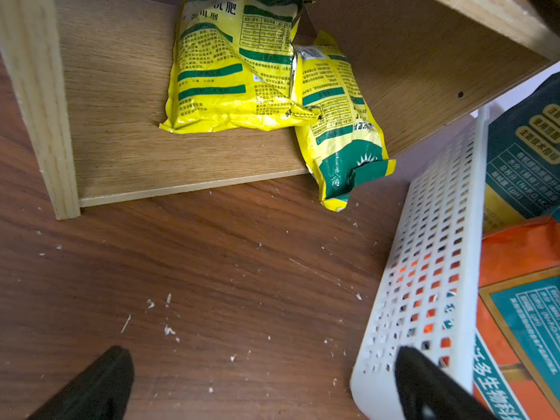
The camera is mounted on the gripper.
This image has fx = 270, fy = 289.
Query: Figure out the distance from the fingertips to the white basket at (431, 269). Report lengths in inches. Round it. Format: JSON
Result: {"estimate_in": 6}
